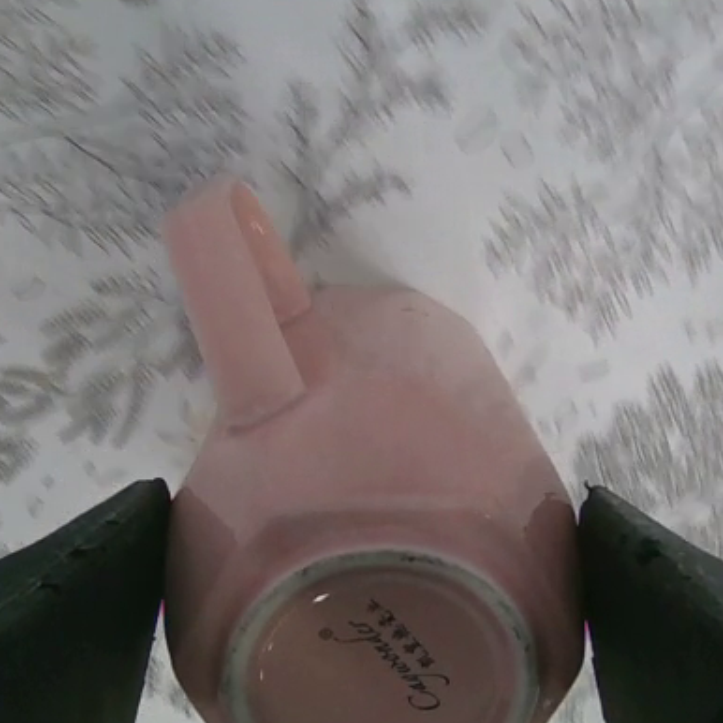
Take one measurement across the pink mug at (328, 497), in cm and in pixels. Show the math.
Actual size: about 6.5 cm
Opposite edges: (177, 497), (566, 497)
Size in the image = 566 - 177 = 389 px
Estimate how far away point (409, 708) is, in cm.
11.8
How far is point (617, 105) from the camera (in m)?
0.203
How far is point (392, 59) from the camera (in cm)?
19.7
